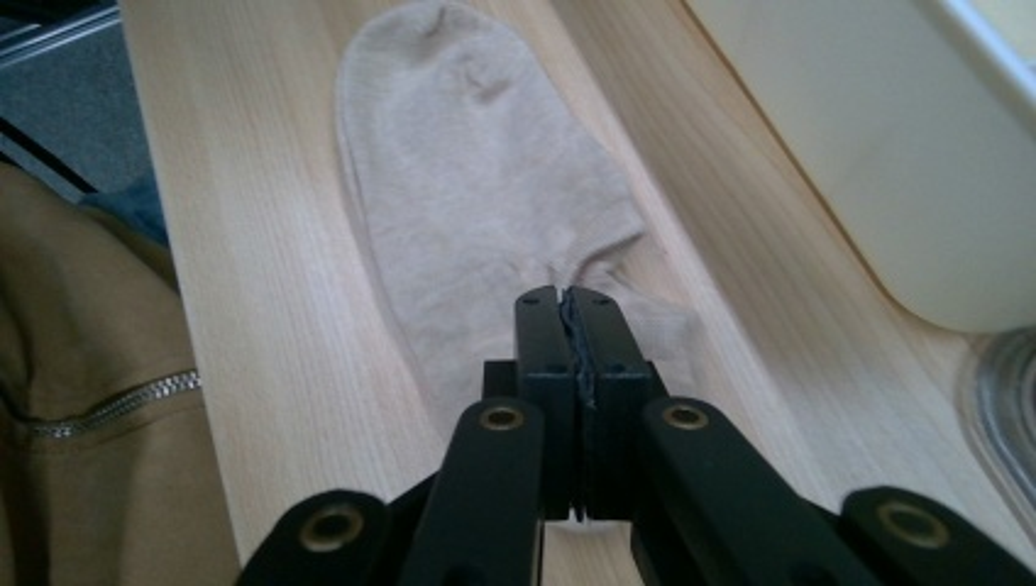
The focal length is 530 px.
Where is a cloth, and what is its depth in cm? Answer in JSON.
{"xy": [113, 506], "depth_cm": 17.7}
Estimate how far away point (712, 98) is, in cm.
19.0
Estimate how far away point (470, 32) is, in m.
0.196
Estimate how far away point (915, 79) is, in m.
0.116
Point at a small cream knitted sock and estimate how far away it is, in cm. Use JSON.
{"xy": [489, 189], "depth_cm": 18.0}
